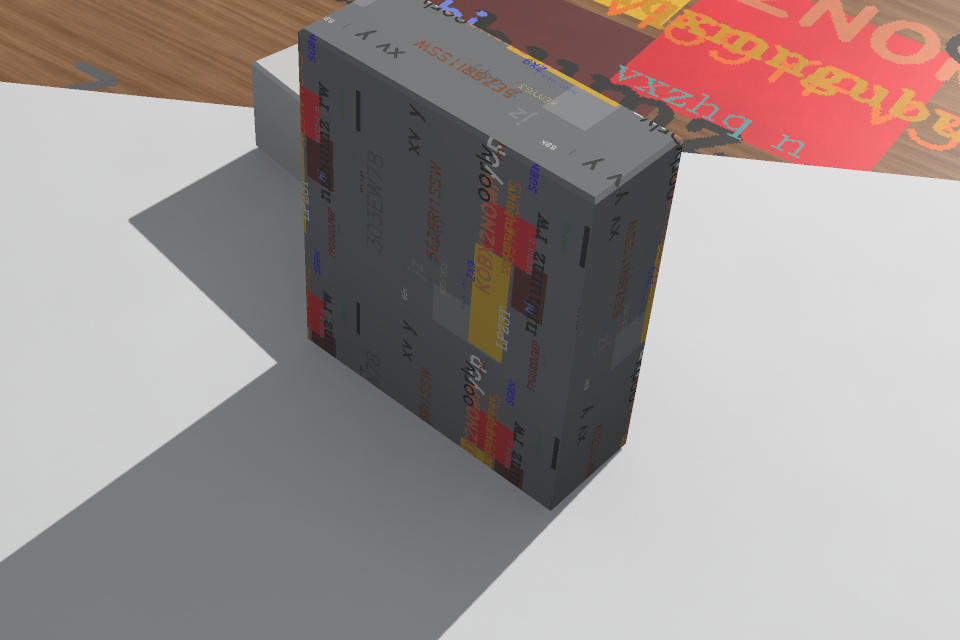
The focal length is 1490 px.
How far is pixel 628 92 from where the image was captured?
1.377 feet

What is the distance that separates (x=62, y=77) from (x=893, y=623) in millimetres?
261

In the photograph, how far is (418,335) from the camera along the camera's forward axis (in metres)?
0.307

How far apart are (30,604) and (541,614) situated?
0.098m

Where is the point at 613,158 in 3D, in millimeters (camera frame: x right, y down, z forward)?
(23, -28, 258)

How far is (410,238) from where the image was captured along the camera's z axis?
29.1cm

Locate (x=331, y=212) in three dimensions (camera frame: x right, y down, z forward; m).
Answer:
(-0.030, -0.022, 0.306)

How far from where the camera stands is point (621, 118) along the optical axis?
266 mm

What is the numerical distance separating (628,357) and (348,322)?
0.210 feet

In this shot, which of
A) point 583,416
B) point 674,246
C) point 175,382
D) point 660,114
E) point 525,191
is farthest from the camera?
point 660,114

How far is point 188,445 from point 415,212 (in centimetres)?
7.4

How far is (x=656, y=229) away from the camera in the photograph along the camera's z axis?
0.903 feet

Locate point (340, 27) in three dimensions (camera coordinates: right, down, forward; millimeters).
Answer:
(-26, -55, 282)

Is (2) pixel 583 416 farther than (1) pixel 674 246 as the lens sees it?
No

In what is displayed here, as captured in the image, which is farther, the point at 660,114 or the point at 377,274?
the point at 660,114

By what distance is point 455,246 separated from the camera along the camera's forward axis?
283 millimetres

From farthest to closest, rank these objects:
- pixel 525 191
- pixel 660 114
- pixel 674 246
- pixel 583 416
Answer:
pixel 660 114 → pixel 674 246 → pixel 583 416 → pixel 525 191

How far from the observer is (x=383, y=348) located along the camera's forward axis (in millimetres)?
319

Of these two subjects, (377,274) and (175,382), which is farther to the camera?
(175,382)

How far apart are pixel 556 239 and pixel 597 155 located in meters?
0.016

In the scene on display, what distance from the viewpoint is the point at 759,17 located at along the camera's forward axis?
452mm

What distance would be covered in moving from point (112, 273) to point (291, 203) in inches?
1.92

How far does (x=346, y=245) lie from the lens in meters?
0.308
